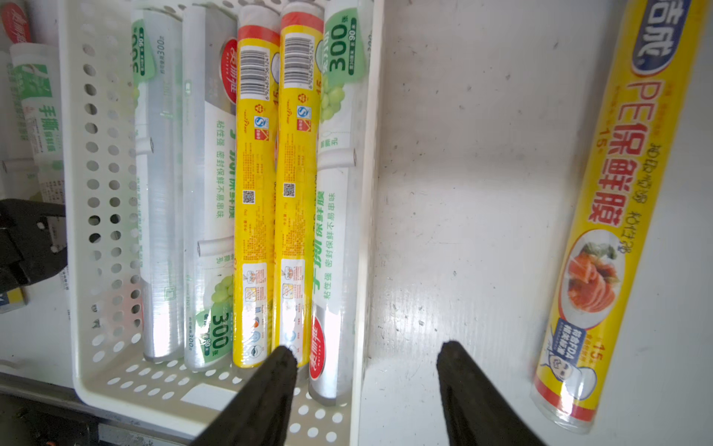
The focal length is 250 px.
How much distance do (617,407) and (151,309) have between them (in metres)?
0.43

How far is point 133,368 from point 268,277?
0.16 metres

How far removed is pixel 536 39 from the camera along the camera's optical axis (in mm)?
205

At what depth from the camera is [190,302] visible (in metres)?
0.23

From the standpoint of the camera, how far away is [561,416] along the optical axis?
0.19m

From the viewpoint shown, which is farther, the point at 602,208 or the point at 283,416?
the point at 602,208

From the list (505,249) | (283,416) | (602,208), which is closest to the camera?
(283,416)

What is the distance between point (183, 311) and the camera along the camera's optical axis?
0.25 meters

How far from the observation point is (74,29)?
7.94 inches

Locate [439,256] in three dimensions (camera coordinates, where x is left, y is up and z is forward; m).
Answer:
(-0.075, -0.031, 0.232)

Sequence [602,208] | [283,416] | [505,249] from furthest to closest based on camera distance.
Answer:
[505,249], [602,208], [283,416]

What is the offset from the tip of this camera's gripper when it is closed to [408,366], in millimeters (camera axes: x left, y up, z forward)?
(-44, -83, 151)

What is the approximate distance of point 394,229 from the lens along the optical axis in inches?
9.34

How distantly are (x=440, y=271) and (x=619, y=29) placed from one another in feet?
0.74

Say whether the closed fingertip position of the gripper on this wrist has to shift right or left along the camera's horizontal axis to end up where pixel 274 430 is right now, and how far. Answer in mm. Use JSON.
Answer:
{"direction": "left", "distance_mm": 32}

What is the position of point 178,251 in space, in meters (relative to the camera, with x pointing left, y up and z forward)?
(0.171, -0.028, 0.237)

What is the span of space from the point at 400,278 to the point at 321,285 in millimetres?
79

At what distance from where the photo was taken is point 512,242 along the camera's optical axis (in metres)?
0.22

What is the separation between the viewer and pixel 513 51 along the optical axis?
208 millimetres

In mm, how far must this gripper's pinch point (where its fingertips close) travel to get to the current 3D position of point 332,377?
139

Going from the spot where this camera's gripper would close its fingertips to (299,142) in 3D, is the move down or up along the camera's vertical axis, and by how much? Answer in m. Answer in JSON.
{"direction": "up", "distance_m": 0.111}

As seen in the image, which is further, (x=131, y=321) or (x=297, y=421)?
(x=131, y=321)

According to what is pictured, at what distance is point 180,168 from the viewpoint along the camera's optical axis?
228 mm

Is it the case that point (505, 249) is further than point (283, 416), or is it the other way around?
point (505, 249)

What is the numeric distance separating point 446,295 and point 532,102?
17.1 cm

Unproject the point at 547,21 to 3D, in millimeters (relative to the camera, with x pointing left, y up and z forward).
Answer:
(-154, 151, 203)

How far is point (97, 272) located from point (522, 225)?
38.2cm
